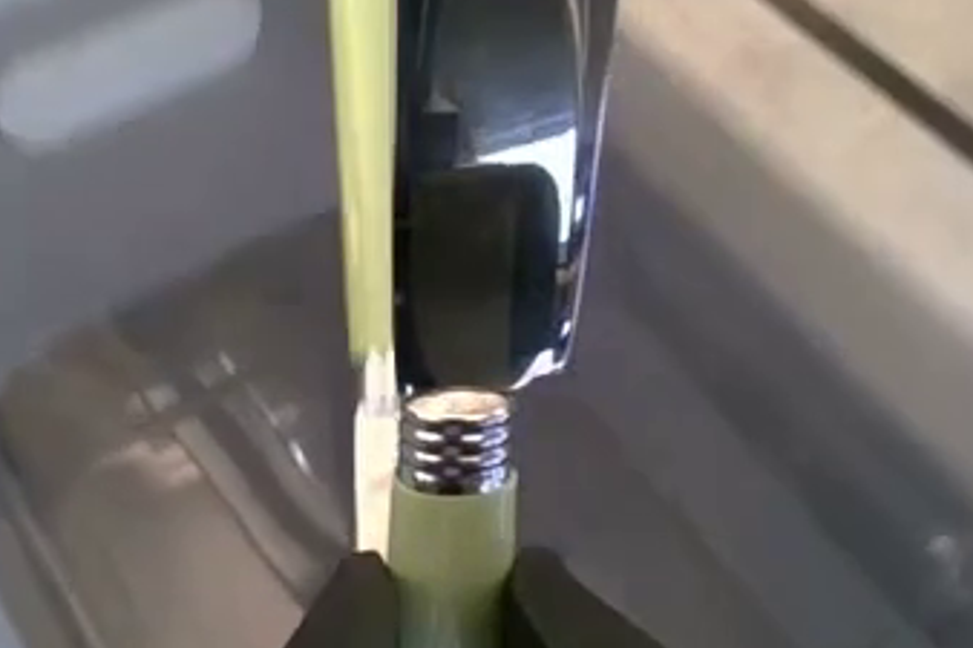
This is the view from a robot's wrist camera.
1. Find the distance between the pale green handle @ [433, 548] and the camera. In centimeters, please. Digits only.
9.5
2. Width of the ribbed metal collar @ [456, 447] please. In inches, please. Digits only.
0.4
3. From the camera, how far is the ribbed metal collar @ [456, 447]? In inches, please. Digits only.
3.8
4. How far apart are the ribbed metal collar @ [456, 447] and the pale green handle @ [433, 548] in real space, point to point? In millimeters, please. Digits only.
11
